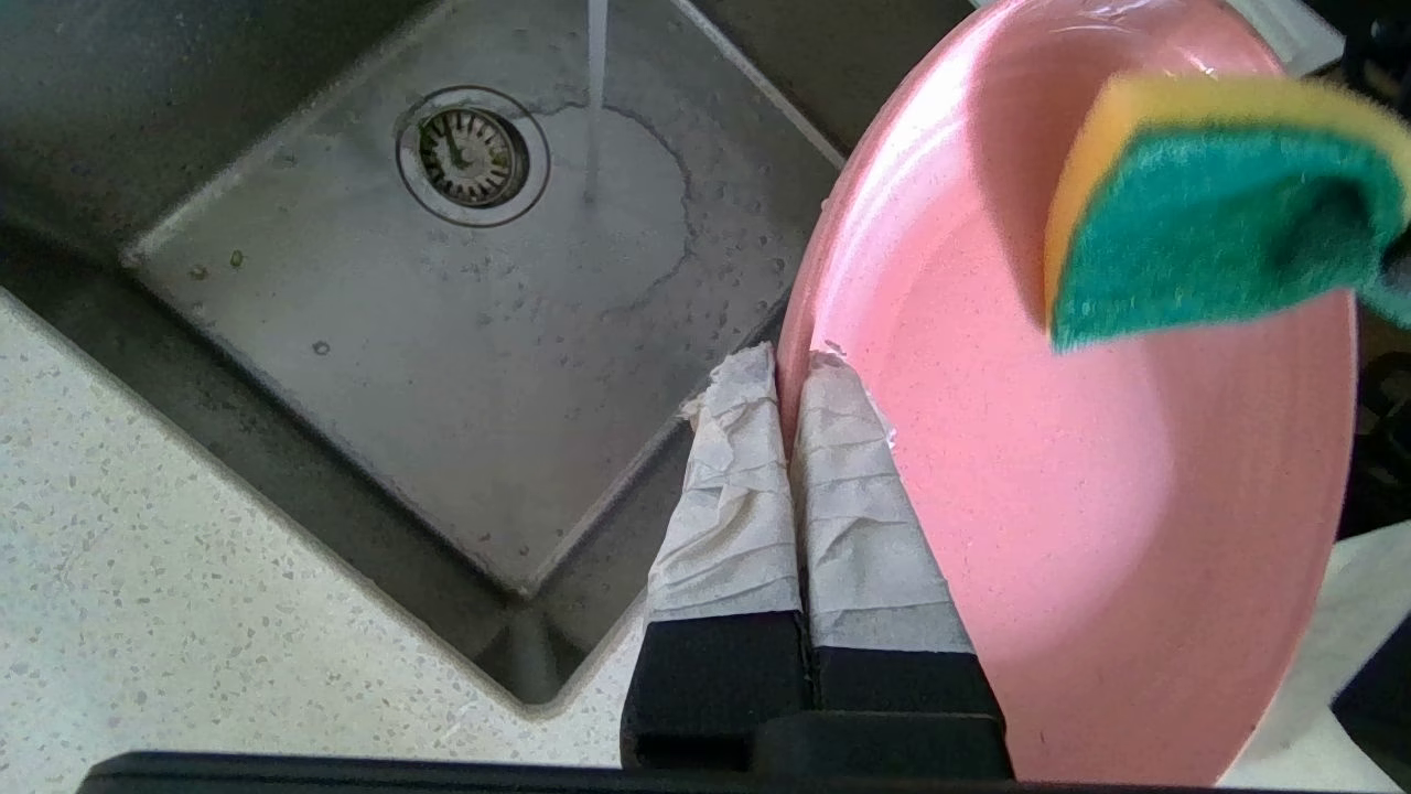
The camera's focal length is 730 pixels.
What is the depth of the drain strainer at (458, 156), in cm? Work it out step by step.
Real size ≈ 11.8 cm
Endpoints: (397, 156), (548, 156)
Size in the image = 548 − 397 = 151 px
Depth = focal length × real size / size in the image = 730 × 11.8 / 151 = 57.0 cm
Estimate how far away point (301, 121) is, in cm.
54.9
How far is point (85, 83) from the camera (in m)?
0.39
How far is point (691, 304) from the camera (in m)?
0.61
